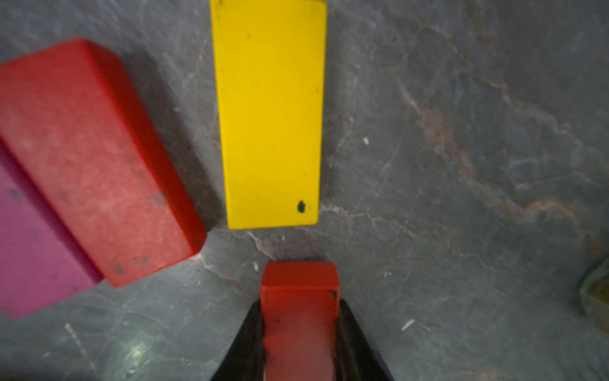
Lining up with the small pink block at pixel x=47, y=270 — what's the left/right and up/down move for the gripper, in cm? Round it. 7 cm left and 4 cm up, then it's aligned.
